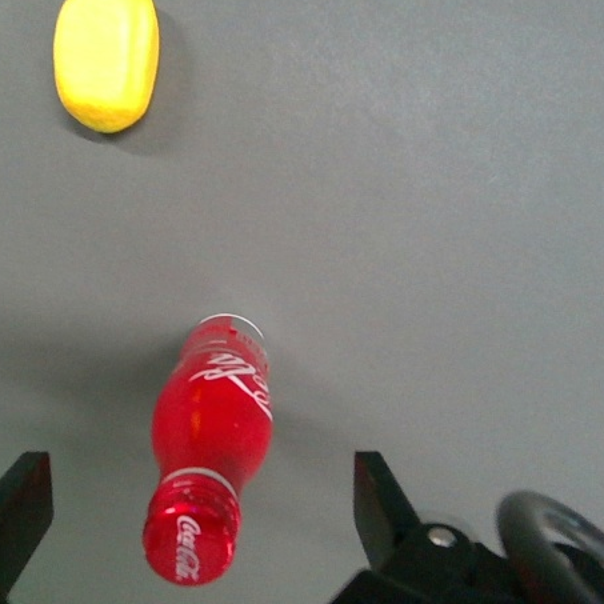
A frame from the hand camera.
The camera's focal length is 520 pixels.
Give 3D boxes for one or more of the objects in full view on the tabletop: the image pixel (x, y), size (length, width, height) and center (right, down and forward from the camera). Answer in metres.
1. red coca-cola bottle: [212, 428]; [0.042, 0.033, 0.193]; [-0.037, 0.036, 0.222] m

